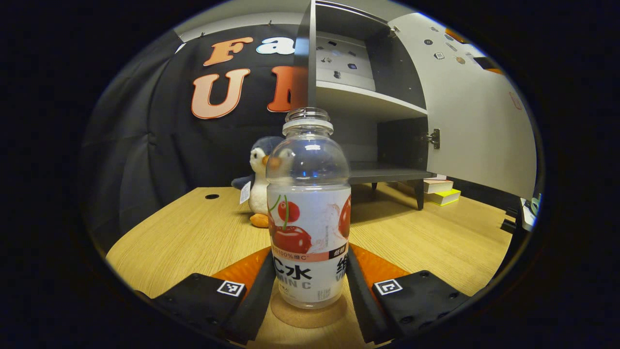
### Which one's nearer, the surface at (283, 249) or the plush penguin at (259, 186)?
The surface at (283, 249)

